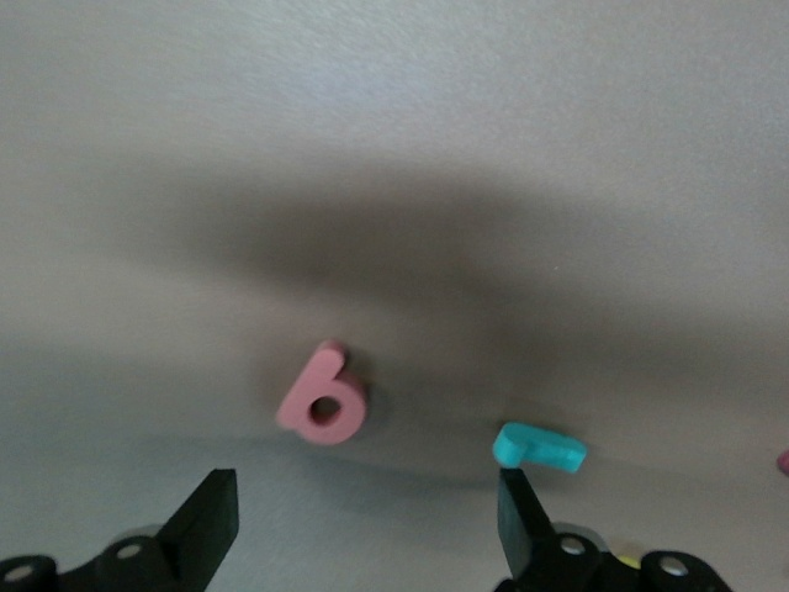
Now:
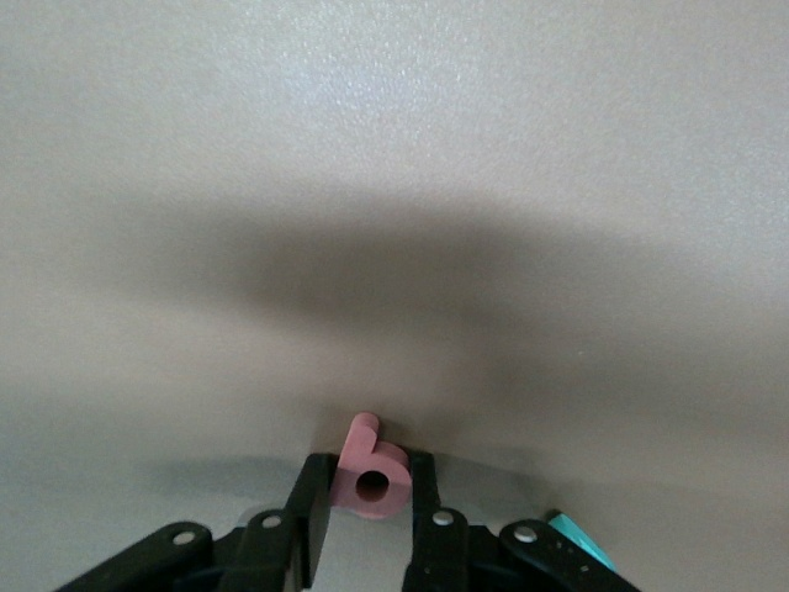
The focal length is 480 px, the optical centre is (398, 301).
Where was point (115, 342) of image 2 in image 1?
[83, 252]
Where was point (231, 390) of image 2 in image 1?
[203, 303]
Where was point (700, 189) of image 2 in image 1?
[681, 93]
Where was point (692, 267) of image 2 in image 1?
[670, 177]
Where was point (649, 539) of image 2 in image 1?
[620, 457]
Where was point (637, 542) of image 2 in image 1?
[610, 460]
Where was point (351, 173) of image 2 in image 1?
[320, 72]
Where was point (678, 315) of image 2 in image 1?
[655, 228]
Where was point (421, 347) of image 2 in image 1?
[394, 259]
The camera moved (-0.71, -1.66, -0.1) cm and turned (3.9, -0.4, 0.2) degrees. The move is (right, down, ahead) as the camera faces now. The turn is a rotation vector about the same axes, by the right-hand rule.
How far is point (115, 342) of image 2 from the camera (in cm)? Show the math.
Match in image 1: (83, 252)
Lens distortion: small
With the camera's turn undone = (83, 252) rotated by (-3.9, 0.4, -0.2) degrees = (89, 286)
Shift in y = 286 - 342 = -56 px
Pixels from centre = 286 - 301 = -15 px
Depth = (focal length × move down - pixels from centre × move ahead) / shift = (480 × (-1.66) - (-15) × (-0.1)) / (-56) = (-796.8 - 1.5) / (-56) = -798.3 / (-56) = 14.3 cm
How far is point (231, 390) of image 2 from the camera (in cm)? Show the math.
Match in image 1: (203, 303)
Lens distortion: small
With the camera's turn undone = (203, 303) rotated by (-3.9, 0.4, -0.2) degrees = (206, 336)
Shift in y = 336 - 390 = -54 px
Pixels from centre = 336 - 301 = 35 px
Depth = (focal length × move down - pixels from centre × move ahead) / shift = (480 × (-1.66) - 35 × (-0.1)) / (-54) = (-796.8 - (-3.5)) / (-54) = -793.3 / (-54) = 14.7 cm
